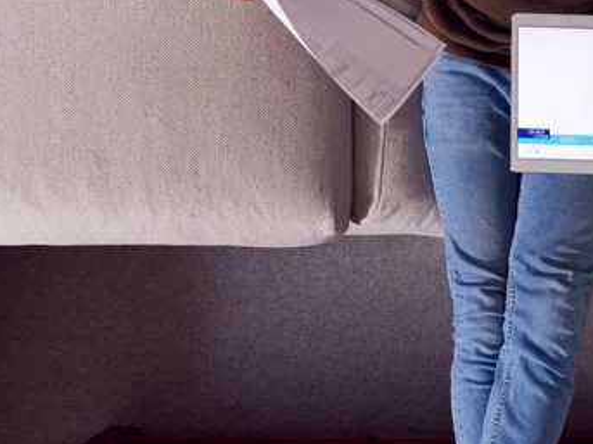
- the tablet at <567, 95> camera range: 1.44 m
